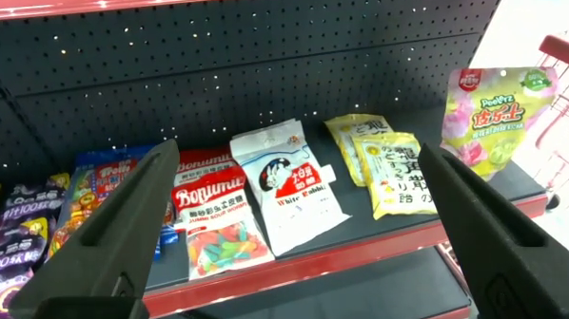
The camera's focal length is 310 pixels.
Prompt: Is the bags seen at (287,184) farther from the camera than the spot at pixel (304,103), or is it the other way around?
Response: The spot at pixel (304,103)

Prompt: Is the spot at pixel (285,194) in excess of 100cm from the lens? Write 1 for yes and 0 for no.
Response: 0

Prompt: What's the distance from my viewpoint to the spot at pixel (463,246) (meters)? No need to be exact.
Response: Approx. 0.10m

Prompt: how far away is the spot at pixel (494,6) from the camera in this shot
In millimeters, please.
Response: Approx. 620mm

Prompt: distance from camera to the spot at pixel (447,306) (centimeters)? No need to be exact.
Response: Approx. 82cm

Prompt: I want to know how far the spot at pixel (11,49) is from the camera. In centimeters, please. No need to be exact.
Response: Approx. 44cm

